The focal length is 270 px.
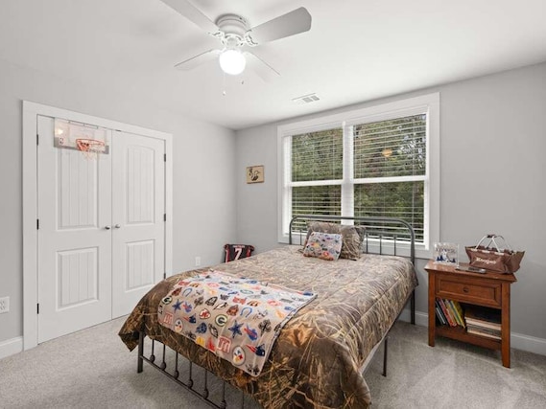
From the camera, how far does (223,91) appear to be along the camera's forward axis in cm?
303

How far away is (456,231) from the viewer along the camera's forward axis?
278 centimetres

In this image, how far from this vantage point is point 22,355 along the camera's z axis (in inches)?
93.9

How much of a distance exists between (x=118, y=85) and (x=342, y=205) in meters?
2.96

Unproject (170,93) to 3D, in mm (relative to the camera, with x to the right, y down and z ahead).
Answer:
(-1163, -1265, 3110)

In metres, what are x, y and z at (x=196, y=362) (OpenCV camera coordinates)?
(-0.46, 0.95, 1.65)

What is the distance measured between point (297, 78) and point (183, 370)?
2775 mm

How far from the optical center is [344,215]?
3603 mm

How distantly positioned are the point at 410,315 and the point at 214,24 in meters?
3.25

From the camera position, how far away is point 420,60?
7.76 feet

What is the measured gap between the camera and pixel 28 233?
8.23ft

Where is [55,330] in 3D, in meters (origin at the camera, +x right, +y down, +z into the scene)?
(-2.12, 1.23, 2.67)

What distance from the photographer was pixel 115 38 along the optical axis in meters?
2.06

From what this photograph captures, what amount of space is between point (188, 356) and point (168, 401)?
1.31 feet

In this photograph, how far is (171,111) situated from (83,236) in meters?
1.89

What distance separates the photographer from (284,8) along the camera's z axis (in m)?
1.75

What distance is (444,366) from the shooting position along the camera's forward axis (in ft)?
7.10

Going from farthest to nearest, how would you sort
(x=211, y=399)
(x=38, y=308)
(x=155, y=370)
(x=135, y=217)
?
(x=135, y=217)
(x=38, y=308)
(x=155, y=370)
(x=211, y=399)

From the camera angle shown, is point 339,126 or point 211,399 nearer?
point 211,399

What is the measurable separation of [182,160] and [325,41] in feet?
8.21

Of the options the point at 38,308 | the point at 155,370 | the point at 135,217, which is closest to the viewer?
the point at 155,370

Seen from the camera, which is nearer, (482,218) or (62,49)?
(62,49)
